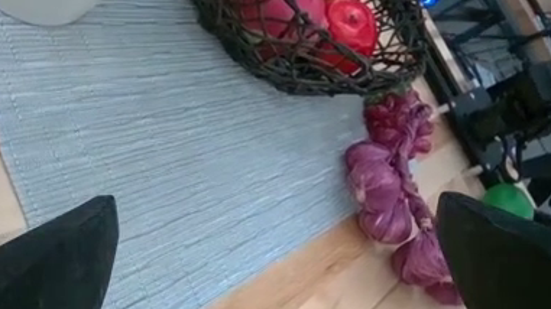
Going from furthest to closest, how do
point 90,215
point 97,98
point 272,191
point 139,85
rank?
point 272,191, point 139,85, point 97,98, point 90,215

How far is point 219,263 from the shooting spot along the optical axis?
0.33m

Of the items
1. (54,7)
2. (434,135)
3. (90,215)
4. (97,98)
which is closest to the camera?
(90,215)

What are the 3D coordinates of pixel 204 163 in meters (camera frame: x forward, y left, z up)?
(0.358, 0.055, -0.007)

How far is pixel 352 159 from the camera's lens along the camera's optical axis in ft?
1.55

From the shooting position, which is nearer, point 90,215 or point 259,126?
point 90,215

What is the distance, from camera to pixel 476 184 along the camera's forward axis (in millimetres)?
742

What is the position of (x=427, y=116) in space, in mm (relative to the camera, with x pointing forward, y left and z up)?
(528, -165, 43)

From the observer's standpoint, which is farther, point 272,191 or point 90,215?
point 272,191

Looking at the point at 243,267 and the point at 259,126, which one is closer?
the point at 243,267

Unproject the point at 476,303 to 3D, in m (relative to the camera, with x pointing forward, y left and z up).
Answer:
(0.096, -0.039, -0.029)

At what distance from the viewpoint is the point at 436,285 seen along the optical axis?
49.3 centimetres

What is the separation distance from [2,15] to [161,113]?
124 millimetres

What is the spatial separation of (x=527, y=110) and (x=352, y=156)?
37.7 centimetres

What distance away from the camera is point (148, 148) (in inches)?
12.78

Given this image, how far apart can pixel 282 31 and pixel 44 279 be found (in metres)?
0.31

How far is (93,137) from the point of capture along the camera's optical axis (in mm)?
296

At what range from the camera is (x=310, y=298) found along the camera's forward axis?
38.7cm

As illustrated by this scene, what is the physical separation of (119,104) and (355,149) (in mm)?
245

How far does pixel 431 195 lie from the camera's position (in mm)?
616

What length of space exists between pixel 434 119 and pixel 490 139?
0.321ft

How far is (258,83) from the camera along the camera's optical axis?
44.5 cm

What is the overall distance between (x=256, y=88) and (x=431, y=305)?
297 mm
